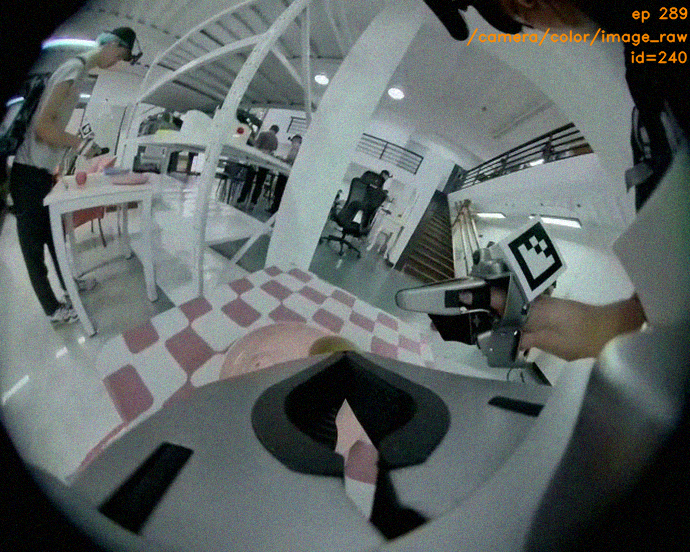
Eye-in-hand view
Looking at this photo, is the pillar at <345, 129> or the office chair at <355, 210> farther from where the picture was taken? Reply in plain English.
the office chair

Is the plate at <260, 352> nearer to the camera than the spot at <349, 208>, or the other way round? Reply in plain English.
I'd say the plate at <260, 352>.

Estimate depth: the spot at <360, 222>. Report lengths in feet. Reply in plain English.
About 6.8 feet from the camera.

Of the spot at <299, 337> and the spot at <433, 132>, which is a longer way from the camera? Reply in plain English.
The spot at <433, 132>, I'd say.

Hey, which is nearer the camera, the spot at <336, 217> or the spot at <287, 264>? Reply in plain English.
The spot at <287, 264> is nearer.

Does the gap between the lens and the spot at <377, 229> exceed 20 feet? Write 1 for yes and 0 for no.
0

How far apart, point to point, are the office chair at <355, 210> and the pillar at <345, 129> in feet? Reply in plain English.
It's about 4.4 feet.

